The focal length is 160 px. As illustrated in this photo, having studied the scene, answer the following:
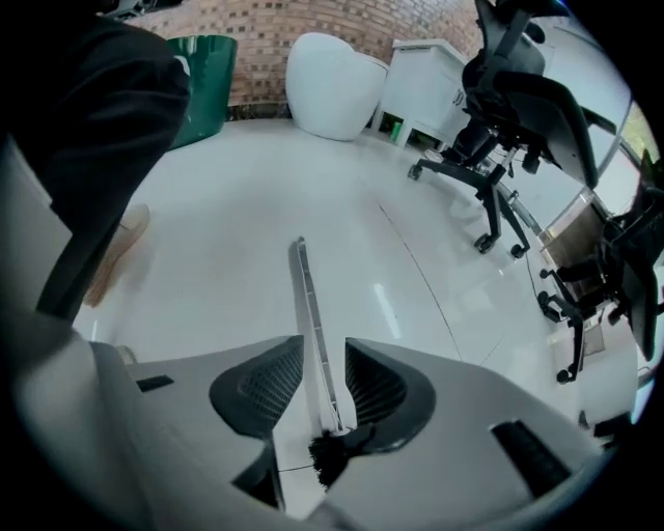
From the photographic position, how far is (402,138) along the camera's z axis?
882 millimetres

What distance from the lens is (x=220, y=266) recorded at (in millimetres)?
214

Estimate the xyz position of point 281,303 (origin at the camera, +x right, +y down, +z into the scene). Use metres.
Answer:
(-0.064, 0.059, 0.207)

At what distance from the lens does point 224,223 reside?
25.8 centimetres

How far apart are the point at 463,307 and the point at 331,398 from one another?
315 mm

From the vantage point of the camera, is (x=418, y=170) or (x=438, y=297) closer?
(x=438, y=297)

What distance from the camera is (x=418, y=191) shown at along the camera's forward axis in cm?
52.0

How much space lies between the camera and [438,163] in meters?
0.49

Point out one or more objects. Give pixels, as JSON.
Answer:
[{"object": "white rounded fixture", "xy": [333, 73]}]

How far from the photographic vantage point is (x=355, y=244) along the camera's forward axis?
11.64 inches

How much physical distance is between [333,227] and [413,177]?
52.3 centimetres

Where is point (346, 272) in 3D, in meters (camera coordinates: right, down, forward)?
(0.029, 0.020, 0.257)

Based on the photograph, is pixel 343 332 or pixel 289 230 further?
pixel 289 230

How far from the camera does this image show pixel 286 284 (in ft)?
0.73

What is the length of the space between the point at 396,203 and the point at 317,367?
444 mm

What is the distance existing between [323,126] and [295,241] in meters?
0.73

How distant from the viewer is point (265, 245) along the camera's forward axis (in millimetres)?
252

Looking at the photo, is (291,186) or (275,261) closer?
(275,261)
